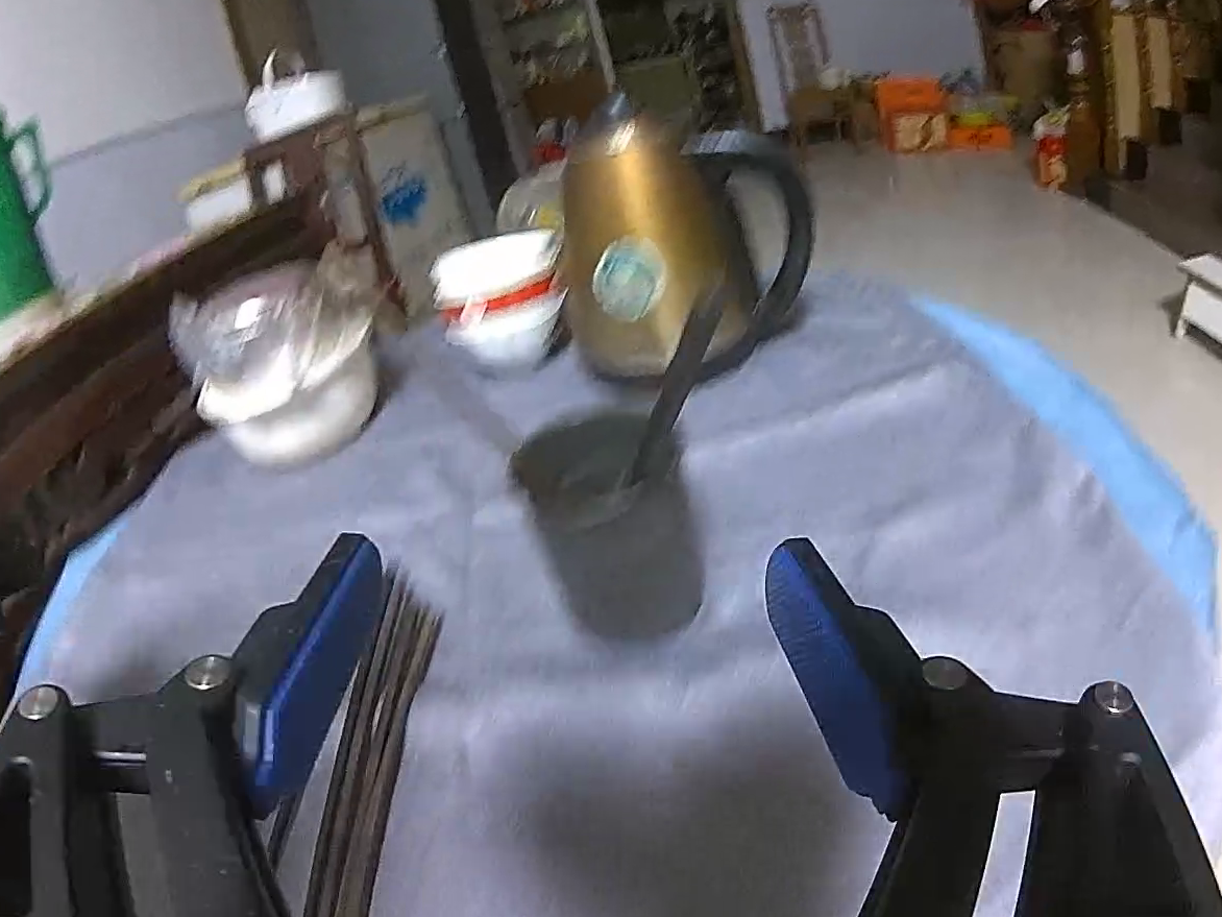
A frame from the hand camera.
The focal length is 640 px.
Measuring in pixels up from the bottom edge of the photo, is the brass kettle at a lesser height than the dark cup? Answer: no
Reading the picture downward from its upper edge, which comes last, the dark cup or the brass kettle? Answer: the dark cup
